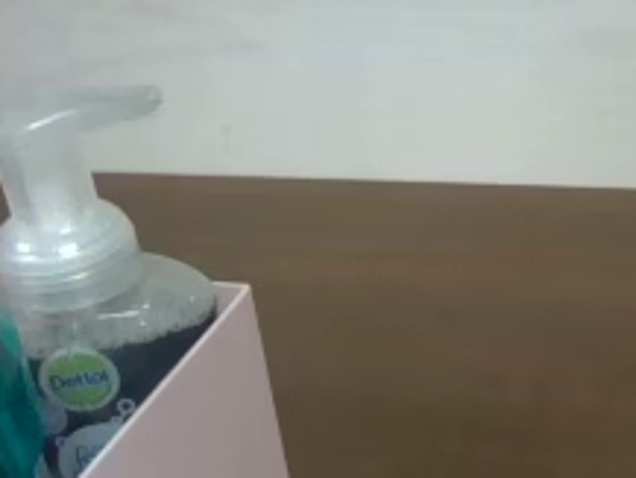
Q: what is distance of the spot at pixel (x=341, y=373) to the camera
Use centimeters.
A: 44.6cm
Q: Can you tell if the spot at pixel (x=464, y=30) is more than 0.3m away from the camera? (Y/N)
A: Y
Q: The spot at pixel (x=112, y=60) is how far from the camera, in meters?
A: 0.702m
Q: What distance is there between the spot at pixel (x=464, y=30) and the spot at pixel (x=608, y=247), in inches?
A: 6.7in
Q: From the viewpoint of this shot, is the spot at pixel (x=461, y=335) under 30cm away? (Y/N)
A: N
